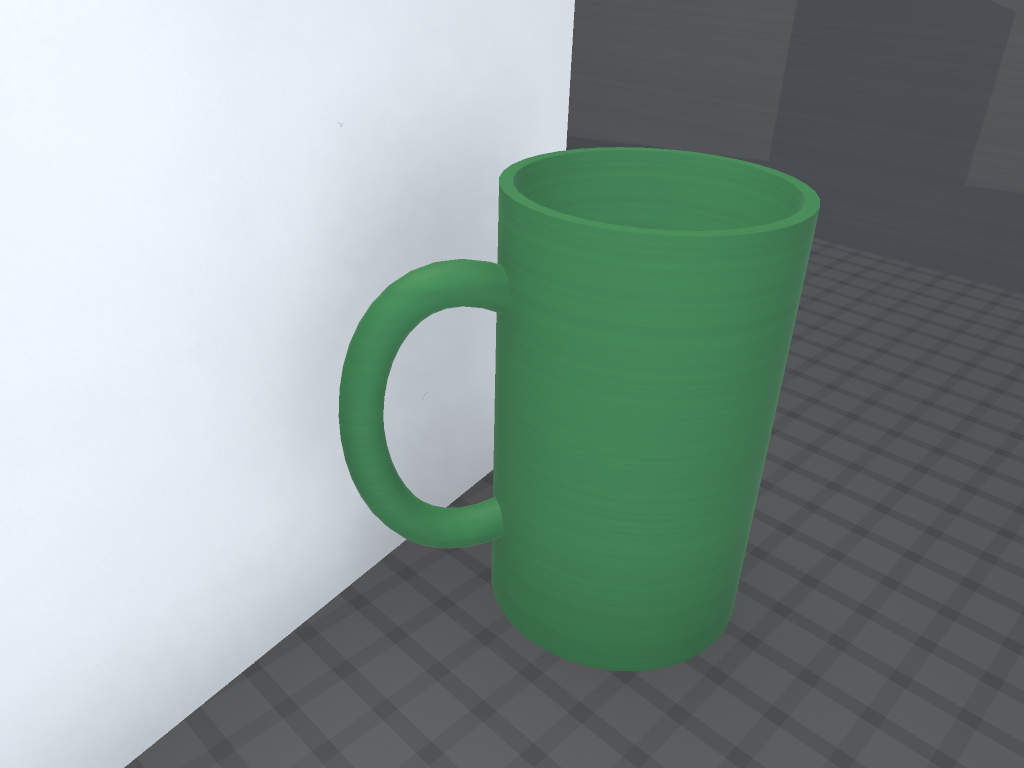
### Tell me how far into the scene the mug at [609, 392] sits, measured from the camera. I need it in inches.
Around 6.4 in.

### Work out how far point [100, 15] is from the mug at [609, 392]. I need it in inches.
Somewhere around 4.2 in.

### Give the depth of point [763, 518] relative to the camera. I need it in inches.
9.9 in from the camera.

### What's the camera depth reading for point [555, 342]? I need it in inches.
6.4 in.

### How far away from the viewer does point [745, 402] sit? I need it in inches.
Maybe 6.6 in.

